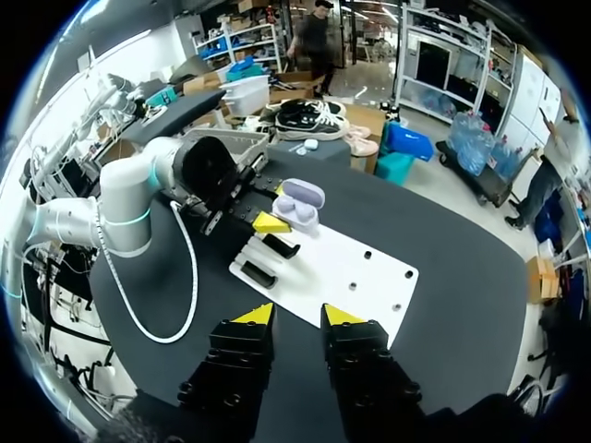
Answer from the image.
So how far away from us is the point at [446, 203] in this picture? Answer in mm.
1271 millimeters
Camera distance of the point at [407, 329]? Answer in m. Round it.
0.25 meters
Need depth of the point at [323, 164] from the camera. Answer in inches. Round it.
18 inches
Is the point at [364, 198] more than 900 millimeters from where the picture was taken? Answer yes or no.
No
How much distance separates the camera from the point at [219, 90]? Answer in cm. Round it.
108 centimeters
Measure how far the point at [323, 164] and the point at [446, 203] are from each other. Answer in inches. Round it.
56 inches
